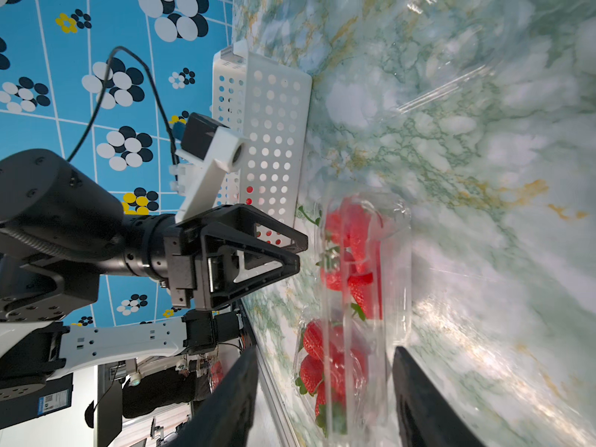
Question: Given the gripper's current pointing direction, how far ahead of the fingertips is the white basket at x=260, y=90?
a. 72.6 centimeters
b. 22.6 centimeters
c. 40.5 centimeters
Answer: b.

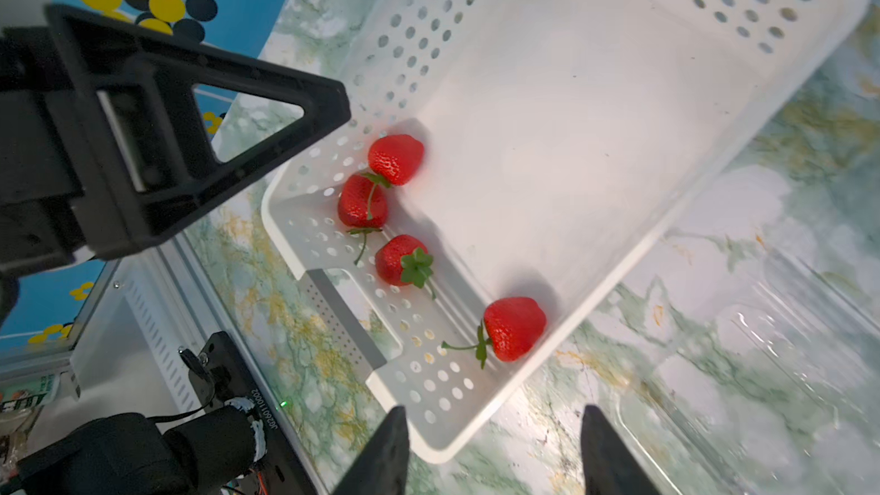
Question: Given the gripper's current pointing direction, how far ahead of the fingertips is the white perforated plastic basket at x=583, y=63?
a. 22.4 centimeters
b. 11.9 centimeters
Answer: a.

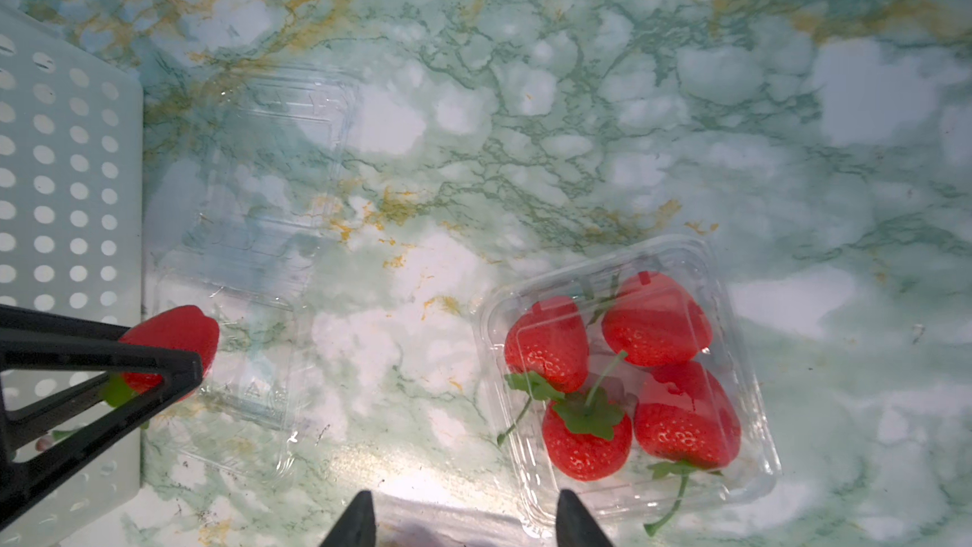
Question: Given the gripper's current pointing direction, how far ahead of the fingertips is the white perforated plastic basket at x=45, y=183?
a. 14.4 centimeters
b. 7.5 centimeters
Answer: a.

